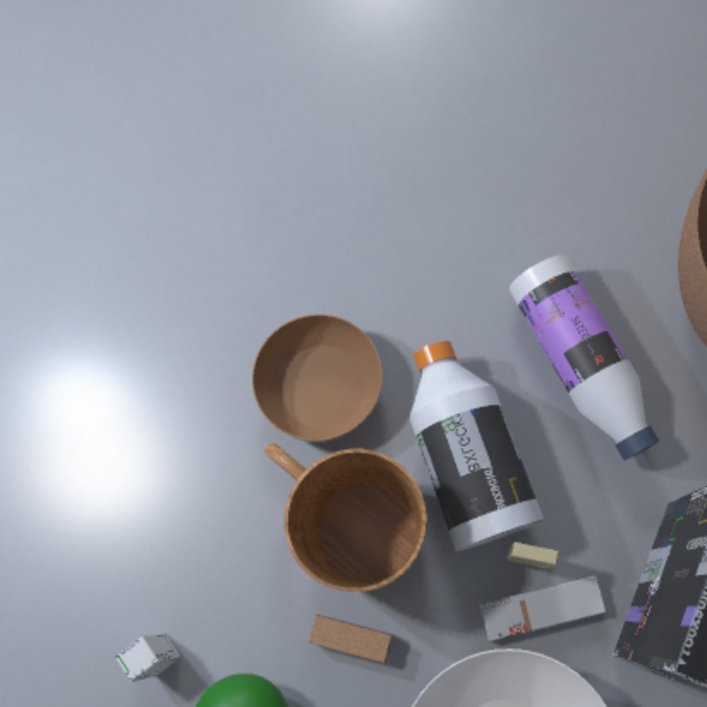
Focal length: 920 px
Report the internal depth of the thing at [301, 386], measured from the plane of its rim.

1.2 inches

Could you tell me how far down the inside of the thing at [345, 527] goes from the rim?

3.9 inches

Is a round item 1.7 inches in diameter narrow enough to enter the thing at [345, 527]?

yep

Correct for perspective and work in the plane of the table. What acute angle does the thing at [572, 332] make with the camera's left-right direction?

64 deg

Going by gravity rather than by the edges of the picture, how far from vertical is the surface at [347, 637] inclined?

90 deg

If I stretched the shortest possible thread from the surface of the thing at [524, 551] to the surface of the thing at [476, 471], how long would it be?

0.3 inches

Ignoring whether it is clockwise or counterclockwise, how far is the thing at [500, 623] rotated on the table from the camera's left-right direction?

12 deg

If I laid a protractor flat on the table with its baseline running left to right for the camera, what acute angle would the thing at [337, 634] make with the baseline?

16 deg

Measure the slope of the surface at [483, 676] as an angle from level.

48 deg

